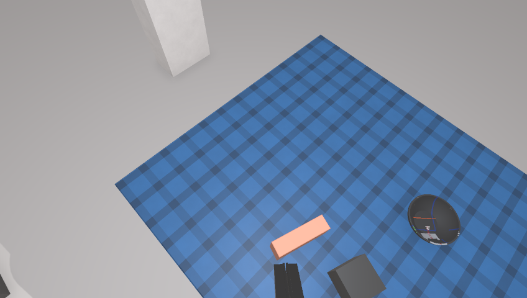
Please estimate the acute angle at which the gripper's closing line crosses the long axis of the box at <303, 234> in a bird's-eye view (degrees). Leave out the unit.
26
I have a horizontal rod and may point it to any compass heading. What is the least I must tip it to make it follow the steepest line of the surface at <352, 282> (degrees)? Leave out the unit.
0
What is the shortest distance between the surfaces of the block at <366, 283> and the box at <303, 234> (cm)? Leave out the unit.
5.2
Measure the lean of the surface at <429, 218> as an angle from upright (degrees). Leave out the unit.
90
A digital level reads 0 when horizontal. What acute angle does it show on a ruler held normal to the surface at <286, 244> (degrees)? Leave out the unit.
90
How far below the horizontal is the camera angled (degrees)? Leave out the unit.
63
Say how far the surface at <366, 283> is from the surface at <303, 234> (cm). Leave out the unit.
10.7
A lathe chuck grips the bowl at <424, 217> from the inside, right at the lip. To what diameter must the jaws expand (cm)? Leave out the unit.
7.9
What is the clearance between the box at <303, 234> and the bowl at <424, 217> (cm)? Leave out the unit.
13.7
